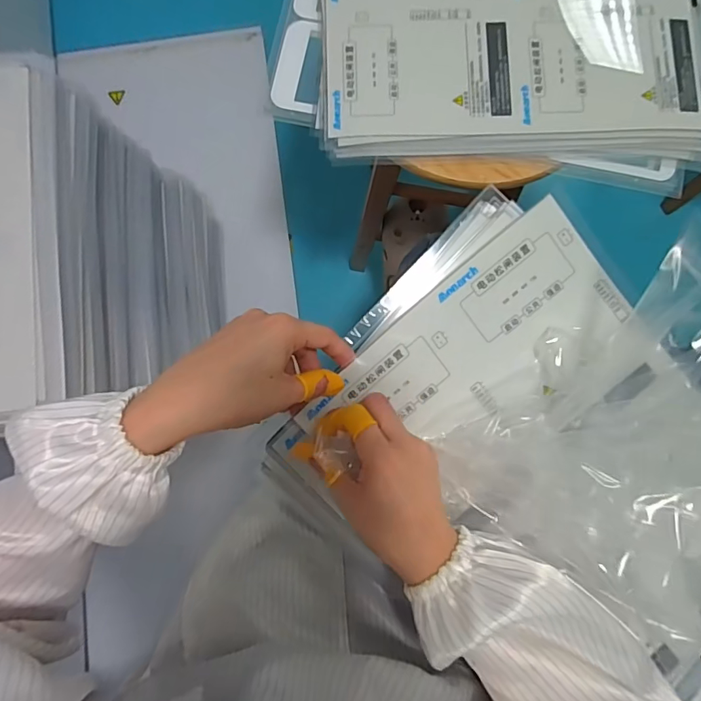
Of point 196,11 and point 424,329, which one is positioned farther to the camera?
point 196,11

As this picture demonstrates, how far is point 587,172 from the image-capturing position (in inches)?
17.41

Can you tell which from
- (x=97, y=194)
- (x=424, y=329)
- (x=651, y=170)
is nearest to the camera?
(x=424, y=329)

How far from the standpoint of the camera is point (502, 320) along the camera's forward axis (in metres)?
0.387

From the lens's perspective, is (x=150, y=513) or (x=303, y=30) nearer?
(x=150, y=513)

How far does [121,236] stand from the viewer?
659mm

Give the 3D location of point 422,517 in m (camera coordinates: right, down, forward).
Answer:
(0.049, 0.109, 0.326)

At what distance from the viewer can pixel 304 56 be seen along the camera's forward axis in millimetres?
458

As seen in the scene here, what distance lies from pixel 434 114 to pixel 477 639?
16.65 inches

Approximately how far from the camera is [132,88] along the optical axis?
44.87 inches

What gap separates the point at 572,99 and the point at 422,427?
1.139 feet

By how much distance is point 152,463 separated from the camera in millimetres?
288

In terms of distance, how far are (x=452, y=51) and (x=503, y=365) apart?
1.022 ft

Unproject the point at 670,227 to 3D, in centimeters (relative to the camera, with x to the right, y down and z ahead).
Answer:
(74.6, -28.8, 103.8)

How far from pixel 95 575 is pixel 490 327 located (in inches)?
43.09

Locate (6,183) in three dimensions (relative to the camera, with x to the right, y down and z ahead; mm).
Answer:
(-380, -188, 534)

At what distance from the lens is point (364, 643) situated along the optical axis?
390 mm

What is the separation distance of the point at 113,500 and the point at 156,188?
634mm

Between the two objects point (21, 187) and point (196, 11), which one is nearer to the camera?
point (21, 187)

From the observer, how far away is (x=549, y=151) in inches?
17.09

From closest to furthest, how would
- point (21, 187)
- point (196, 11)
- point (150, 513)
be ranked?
1. point (150, 513)
2. point (21, 187)
3. point (196, 11)

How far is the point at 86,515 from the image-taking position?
0.276 metres

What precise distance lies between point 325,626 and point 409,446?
16.7cm
